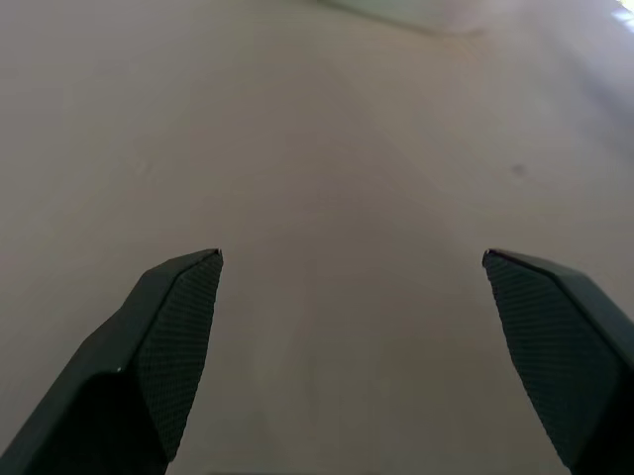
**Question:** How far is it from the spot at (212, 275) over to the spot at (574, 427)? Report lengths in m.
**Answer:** 0.079 m or so.

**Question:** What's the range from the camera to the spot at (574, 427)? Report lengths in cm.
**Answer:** Around 6.6 cm.

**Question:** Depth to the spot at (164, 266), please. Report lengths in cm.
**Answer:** It's 8.1 cm away.

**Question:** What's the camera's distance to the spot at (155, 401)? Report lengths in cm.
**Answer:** Around 6.4 cm.

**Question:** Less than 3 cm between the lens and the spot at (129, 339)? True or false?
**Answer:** false

